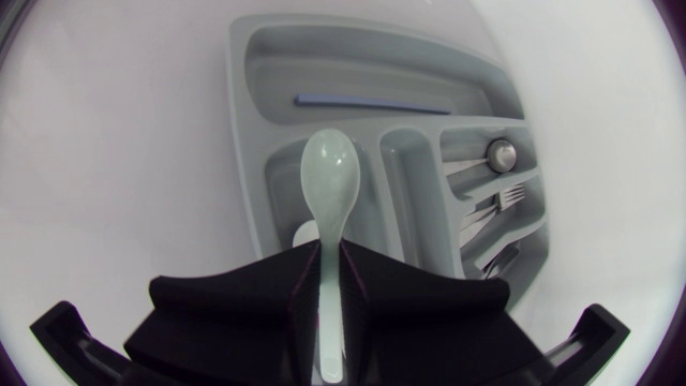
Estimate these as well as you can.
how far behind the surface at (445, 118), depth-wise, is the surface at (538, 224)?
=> 6 centimetres
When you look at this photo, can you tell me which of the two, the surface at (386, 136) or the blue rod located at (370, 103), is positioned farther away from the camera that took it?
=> the blue rod located at (370, 103)
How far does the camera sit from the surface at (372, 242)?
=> 14 centimetres
